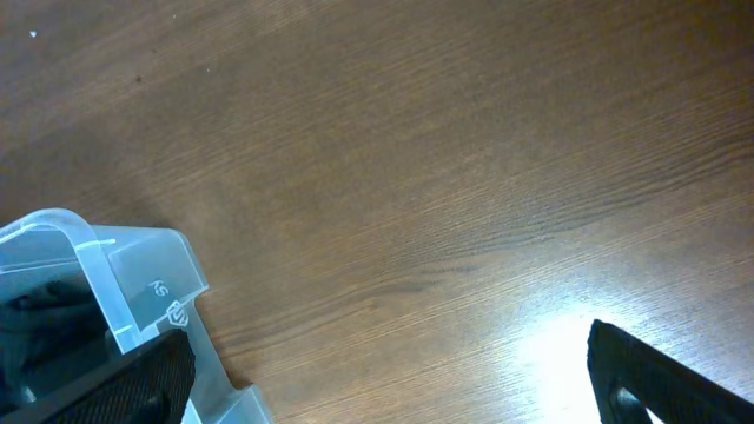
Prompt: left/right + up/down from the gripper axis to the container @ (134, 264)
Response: 6.7 in left and 3.0 in down.

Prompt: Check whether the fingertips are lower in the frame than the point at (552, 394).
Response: No.

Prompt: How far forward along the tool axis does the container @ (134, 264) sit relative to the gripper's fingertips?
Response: 6.2 in.

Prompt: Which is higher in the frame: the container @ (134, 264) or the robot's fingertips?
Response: The container @ (134, 264).

